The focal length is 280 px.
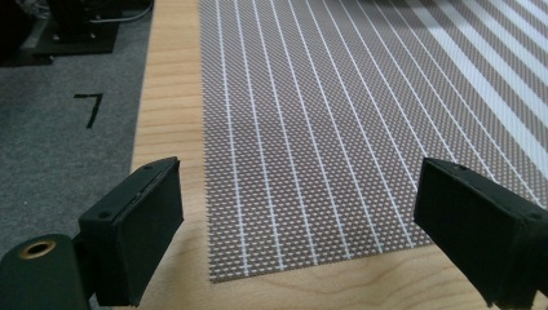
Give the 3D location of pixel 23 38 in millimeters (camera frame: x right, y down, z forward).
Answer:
(-1029, -482, 1147)

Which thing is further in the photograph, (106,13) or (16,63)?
(106,13)

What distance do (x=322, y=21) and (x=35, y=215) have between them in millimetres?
955

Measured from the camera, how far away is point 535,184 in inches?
4.98

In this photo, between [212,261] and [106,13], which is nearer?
[212,261]

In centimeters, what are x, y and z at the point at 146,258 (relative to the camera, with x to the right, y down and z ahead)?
(-3.2, 2.6, 7.1)

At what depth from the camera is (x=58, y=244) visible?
2.29 inches

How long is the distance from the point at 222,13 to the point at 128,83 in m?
1.033

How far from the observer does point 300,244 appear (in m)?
0.108

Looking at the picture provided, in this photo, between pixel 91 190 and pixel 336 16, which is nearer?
pixel 336 16

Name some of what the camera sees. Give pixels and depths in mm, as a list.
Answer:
- placemat (336, 129): 139 mm

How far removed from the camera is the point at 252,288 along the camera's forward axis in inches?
3.92

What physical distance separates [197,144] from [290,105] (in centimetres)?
5.1

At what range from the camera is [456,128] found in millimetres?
142

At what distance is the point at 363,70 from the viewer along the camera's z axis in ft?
0.536

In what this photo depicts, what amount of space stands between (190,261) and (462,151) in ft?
0.433

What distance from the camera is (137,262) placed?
67mm

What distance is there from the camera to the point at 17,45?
1.130 meters
